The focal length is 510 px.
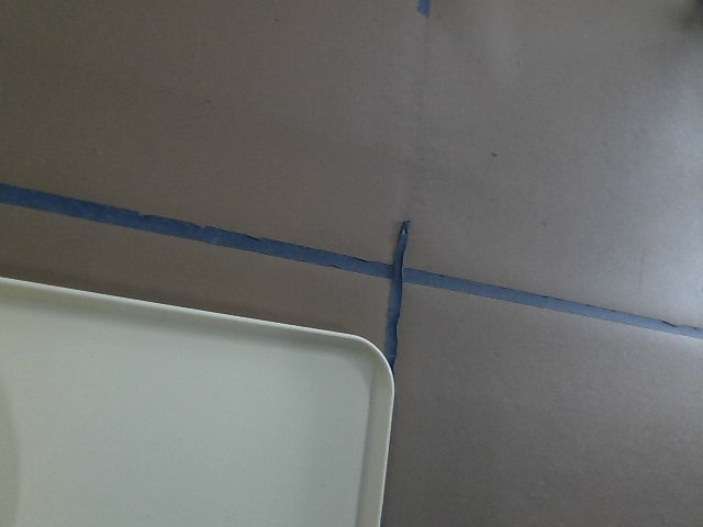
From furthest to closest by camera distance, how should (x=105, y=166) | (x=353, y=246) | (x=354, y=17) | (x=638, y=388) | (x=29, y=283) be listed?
(x=638, y=388)
(x=354, y=17)
(x=353, y=246)
(x=105, y=166)
(x=29, y=283)

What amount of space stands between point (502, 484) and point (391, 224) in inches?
7.99

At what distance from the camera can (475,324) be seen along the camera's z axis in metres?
0.38

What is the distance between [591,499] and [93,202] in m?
0.41

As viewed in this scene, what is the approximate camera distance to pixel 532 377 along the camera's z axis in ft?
1.29

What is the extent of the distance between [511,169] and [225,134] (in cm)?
23.0

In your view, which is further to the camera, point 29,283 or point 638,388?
point 638,388

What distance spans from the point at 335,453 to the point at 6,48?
289 millimetres

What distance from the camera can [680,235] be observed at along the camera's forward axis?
19.85 inches

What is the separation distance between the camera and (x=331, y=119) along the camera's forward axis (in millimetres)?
346

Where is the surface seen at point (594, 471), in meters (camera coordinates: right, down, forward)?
(0.194, 0.164, 0.408)

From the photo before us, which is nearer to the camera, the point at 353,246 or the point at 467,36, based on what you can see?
the point at 353,246

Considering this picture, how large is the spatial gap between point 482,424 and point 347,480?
0.11 m

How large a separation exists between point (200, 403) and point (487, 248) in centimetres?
23.4

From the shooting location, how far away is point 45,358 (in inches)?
9.93

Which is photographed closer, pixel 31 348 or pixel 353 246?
pixel 31 348

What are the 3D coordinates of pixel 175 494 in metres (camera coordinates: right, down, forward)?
(-0.093, 0.121, 0.269)

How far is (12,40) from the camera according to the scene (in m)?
0.27

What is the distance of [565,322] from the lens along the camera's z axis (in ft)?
1.37

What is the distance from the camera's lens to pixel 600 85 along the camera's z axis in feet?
1.58

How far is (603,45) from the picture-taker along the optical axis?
49.2 cm

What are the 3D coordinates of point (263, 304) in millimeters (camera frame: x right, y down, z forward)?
(-53, 23, 307)

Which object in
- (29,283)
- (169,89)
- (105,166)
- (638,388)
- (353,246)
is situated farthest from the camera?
(638,388)
